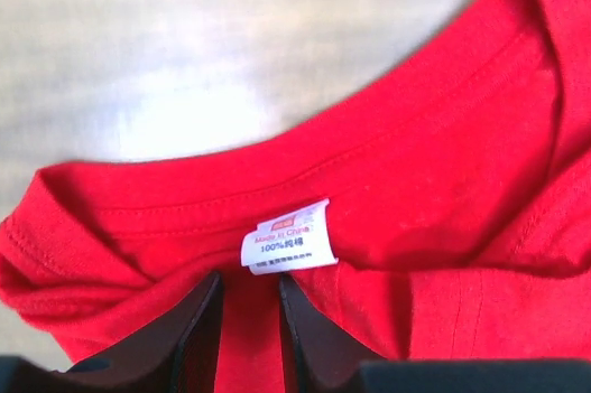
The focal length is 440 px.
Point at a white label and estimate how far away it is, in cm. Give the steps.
Location: (287, 243)
Opposite edges: (283, 215), (290, 269)
Size in pixels = sqrt((290 - 283)^2 + (269 - 215)^2) = 54 px
Physical size: about 1.6 cm
Distance = focal length * physical size / size in pixels = 440 * 1.6 / 54 = 13.0 cm
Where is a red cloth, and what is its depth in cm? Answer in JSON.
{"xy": [469, 171], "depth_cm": 13.2}
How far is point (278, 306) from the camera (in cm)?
14.8
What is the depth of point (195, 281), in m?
0.141
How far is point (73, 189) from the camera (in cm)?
13.7
